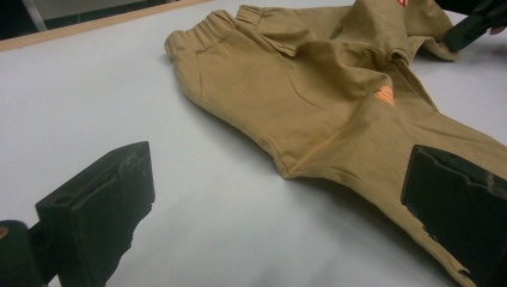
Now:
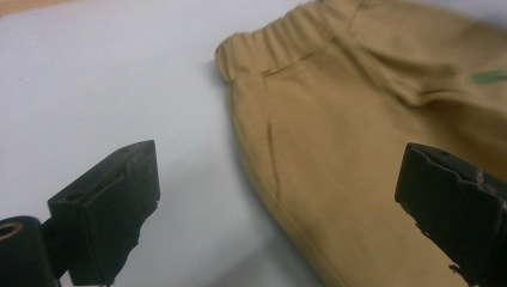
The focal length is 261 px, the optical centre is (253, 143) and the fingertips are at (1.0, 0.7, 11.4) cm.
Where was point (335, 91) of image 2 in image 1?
[242, 55]
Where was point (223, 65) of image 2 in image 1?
[169, 49]
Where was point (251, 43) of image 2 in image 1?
[186, 36]
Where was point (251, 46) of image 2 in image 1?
[186, 37]
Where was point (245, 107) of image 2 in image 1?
[184, 65]
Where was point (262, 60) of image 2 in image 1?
[194, 44]
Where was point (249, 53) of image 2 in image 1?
[185, 41]
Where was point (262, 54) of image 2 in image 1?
[194, 41]
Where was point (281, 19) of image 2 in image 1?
[203, 21]
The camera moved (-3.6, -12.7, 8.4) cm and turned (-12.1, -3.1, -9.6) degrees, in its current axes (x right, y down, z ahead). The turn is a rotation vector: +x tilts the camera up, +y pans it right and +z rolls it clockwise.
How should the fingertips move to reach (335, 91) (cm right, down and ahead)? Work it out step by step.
Same point in image 1: (242, 55)
Lens distortion: small
Corrected for the turn = (242, 55) rotated by (12.1, 3.1, 9.6) degrees = (277, -11)
Shift in y = -11 − 91 = -102 px
Pixels from centre = -11 − 143 = -154 px
Depth = (focal length × move down − pixels from centre × move ahead) / shift = (261 × (-12.7) − (-154) × 8.4) / (-102) = (-3314.7 − (-1293.6)) / (-102) = -2021.1 / (-102) = 19.8 cm
Right of the camera = (x − centre x) × depth / focal length = (335 − 253) × 19.8 / 261 = 6.2 cm
Down from the camera = (y − centre y) × depth / focal length = (91 − 143) × 19.8 / 261 = -3.9 cm
From the fingertips = (right, down, depth) − fingertips = (6.2, -3.9, 19.8) − (1.0, 0.7, 11.4) = (5.2, -4.6, 8.4) cm
Between the fingers? no
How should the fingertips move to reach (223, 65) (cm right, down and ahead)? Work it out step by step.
Same point in image 1: (169, 49)
Lens distortion: small
Corrected for the turn = (169, 49) rotated by (12.1, 3.1, 9.6) degrees = (199, -31)
Shift in y = -31 − 65 = -96 px
Pixels from centre = -31 − 143 = -174 px
Depth = (focal length × move down − pixels from centre × move ahead) / shift = (261 × (-12.7) − (-174) × 8.4) / (-96) = (-3314.7 − (-1461.6)) / (-96) = -1853.1 / (-96) = 19.3 cm
Right of the camera = (x − centre x) × depth / focal length = (223 − 253) × 19.3 / 261 = -2.2 cm
Down from the camera = (y − centre y) × depth / focal length = (65 − 143) × 19.3 / 261 = -5.8 cm
From the fingertips = (right, down, depth) − fingertips = (-2.2, -5.8, 19.3) − (1.0, 0.7, 11.4) = (-3.2, -6.5, 7.9) cm
Between the fingers? no
